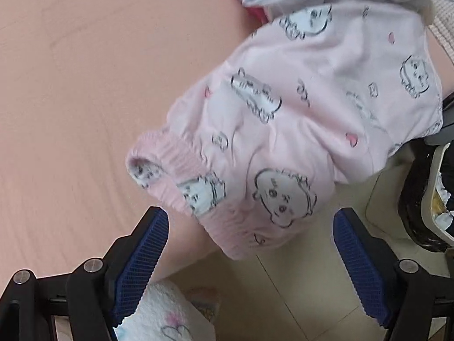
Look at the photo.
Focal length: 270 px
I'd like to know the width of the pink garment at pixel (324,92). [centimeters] Probably around 11.9 cm.
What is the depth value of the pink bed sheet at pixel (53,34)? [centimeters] Roughly 19.6 cm.
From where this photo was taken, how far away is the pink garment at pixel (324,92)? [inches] 6.2 in from the camera.
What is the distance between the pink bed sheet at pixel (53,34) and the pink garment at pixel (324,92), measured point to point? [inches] My estimate is 9.7 in.
